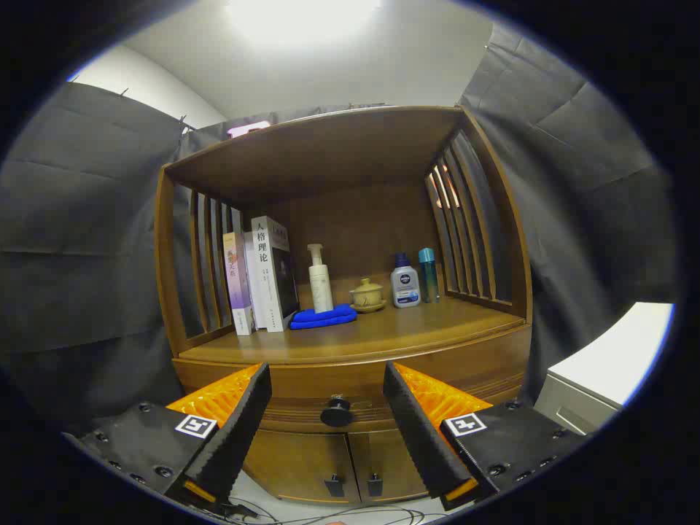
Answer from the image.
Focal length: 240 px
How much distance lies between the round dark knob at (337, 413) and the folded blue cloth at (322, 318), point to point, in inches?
10.0 in.
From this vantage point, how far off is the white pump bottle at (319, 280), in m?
0.535 m.
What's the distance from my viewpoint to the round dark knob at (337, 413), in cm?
21.6 cm.
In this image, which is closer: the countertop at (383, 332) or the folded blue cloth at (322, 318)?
The countertop.
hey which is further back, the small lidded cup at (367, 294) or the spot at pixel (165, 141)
The spot at pixel (165, 141).
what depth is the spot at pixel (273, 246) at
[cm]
49.1 cm.
